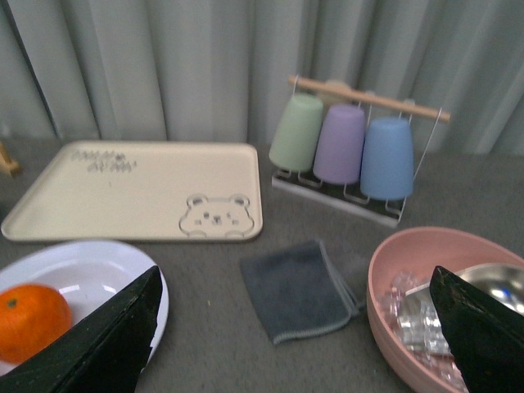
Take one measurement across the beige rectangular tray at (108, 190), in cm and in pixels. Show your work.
Actual size ≈ 39.7 cm
Edges: (28, 190), (259, 190)
Size in pixels = 259 − 28 = 231 px
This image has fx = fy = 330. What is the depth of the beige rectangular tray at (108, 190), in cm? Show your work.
Depth = focal length × actual size ÷ size in pixels = 330 × 39.7 ÷ 231 = 56.7 cm
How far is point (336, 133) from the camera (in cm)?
49.5
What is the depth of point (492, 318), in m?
0.08
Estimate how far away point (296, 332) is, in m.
0.38
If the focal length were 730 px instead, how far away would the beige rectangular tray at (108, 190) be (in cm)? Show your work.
Depth = focal length × actual size ÷ size in pixels = 730 × 39.7 ÷ 231 = 125.5 cm
